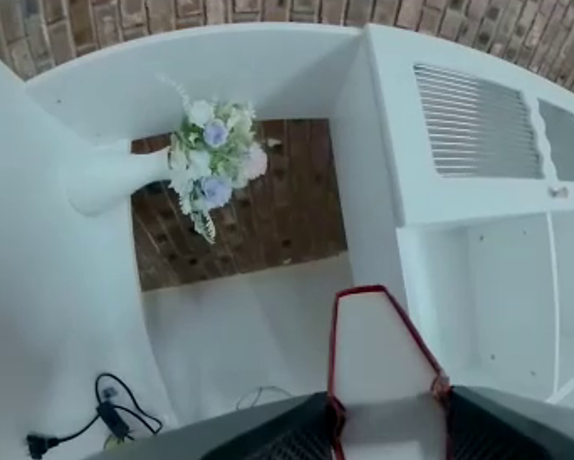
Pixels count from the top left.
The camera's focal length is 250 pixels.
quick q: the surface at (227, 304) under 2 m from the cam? yes
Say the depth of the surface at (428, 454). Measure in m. Roughly 0.062 m.
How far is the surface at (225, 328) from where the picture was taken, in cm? 92.6 cm or so.
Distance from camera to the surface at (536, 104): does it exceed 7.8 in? yes
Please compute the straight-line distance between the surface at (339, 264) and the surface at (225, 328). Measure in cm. Straight line: 52.7 cm.
